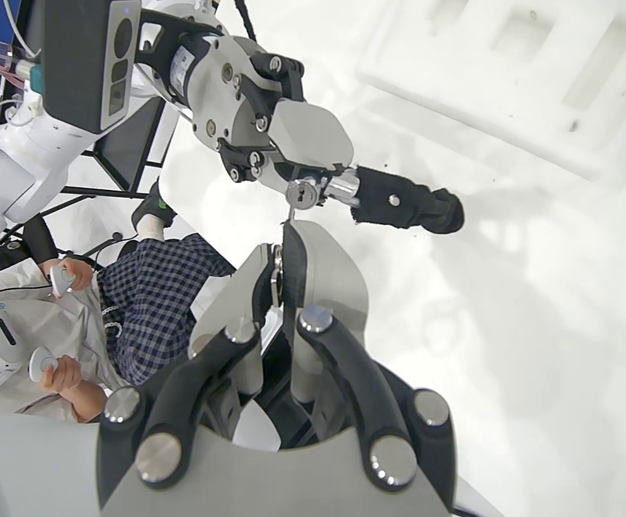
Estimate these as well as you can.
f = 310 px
<question>Of pixel column 90, row 170 and pixel column 43, row 33, which lies nearer to the camera?</question>
<answer>pixel column 43, row 33</answer>
<question>closer one? the keyhole near column 300, row 194 / pixel column 470, row 175</question>
<answer>keyhole near column 300, row 194</answer>
<question>Now find how far pixel column 43, row 33 is from the keyhole near column 300, row 194. Answer in inches. Roughly is fine.</question>
<answer>6</answer>
<question>What distance separates pixel column 83, row 220 from the camera? Answer in inches. Roughly is fine.</question>
<answer>81</answer>
<question>what depth is pixel column 304, row 132 at
Answer in inches. Roughly is fine.</question>
<answer>7</answer>
<question>How far away from the viewer does pixel column 599, row 212 sit? Answer in inches. Roughly is fine.</question>
<answer>13</answer>
<question>distance pixel column 90, row 170 and pixel column 599, row 212
Answer in inches. Roughly is fine.</question>
<answer>101</answer>
